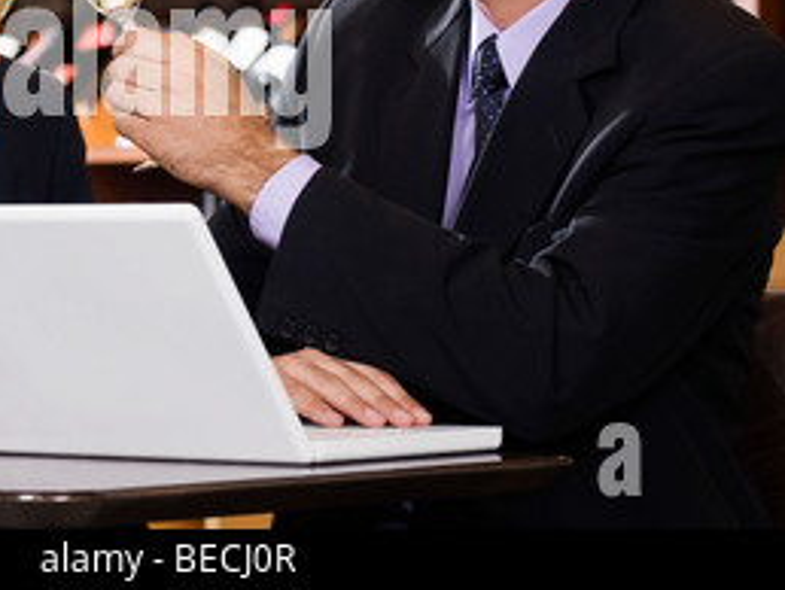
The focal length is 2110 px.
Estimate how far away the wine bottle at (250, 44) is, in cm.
436.7
